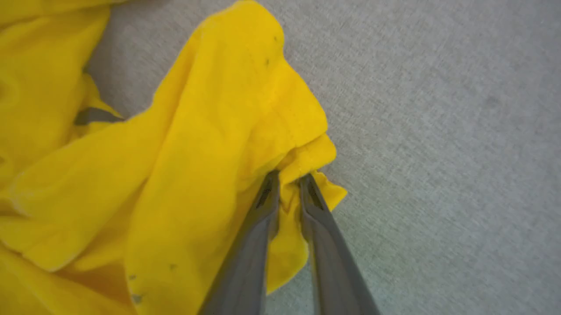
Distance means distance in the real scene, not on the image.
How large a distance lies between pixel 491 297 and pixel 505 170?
6.1 cm

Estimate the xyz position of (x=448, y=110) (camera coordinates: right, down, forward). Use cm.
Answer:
(7.7, -2.2, 9.9)

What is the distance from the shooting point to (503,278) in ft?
0.32

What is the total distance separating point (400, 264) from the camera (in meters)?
0.10

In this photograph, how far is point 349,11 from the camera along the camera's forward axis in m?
0.10

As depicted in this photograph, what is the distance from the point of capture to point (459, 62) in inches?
3.96

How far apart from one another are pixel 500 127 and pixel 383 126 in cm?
5.7

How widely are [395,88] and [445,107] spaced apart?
0.03 metres

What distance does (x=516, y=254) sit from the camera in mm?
98

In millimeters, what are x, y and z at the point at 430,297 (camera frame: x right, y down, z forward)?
(69, 66, 99)

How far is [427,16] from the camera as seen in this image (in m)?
0.10

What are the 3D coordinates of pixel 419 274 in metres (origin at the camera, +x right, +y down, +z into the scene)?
(0.064, 0.055, 0.099)

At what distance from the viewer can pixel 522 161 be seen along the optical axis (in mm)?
100

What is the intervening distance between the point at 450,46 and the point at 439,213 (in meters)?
0.08

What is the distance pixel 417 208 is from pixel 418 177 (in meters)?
0.01

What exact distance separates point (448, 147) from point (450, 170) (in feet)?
0.04

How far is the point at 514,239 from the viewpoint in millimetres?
98

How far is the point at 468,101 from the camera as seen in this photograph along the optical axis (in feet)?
0.33
